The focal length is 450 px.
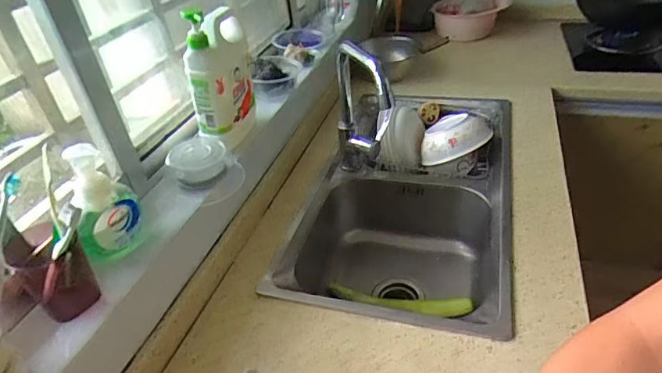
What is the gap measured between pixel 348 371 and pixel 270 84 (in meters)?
0.60

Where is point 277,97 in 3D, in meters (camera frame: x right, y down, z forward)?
(-0.122, -0.201, 1.024)

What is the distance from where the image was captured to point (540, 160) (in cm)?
101.0

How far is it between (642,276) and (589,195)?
1.211ft

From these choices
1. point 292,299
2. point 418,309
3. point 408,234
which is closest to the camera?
point 292,299

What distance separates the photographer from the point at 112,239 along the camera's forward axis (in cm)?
62.0

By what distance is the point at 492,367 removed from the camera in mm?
603

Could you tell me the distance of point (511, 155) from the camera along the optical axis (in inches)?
39.39

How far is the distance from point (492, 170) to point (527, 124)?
0.23 meters

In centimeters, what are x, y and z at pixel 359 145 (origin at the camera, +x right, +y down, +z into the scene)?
(6.5, -9.1, 101.9)

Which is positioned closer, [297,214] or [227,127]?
[227,127]

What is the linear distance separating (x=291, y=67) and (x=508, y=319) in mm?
714

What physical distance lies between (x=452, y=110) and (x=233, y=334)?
0.81 m

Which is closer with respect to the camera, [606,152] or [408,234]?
[408,234]

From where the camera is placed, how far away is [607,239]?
1.44m

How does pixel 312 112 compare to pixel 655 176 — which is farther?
pixel 655 176

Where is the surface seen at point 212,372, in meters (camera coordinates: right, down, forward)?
(-0.166, 0.262, 0.642)

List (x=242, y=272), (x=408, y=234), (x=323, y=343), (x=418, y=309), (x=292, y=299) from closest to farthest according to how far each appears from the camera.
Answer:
1. (x=323, y=343)
2. (x=292, y=299)
3. (x=242, y=272)
4. (x=418, y=309)
5. (x=408, y=234)

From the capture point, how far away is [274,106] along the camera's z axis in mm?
1055

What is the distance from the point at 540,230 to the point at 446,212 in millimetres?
234

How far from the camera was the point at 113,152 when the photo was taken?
0.69m

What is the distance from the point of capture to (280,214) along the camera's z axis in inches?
36.14

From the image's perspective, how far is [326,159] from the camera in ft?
3.51
